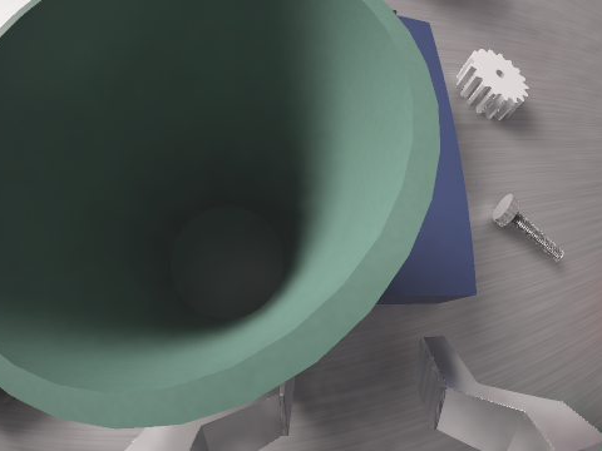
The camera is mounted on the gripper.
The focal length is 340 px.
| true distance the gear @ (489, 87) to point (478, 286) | 9.7 centimetres |
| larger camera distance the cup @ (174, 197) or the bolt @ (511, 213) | the bolt |
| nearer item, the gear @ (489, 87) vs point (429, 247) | point (429, 247) |
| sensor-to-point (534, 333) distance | 12.3 centimetres |
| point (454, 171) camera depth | 11.1 centimetres |
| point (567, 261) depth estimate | 13.5 centimetres |
